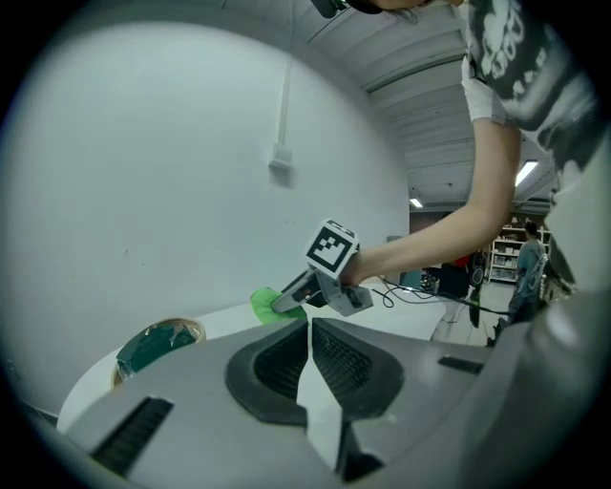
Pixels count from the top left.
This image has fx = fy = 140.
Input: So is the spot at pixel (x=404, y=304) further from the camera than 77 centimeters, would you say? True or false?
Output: False
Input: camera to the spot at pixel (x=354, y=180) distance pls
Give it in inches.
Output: The depth is 34.6 inches.
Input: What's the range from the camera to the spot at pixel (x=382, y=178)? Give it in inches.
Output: I'd estimate 45.3 inches.
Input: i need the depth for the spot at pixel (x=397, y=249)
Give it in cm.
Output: 22.0 centimeters, roughly.
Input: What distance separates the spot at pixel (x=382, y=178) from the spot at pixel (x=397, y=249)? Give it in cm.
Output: It's about 124.0 centimeters.
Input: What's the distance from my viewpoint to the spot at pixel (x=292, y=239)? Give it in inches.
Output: Depth: 24.5 inches.
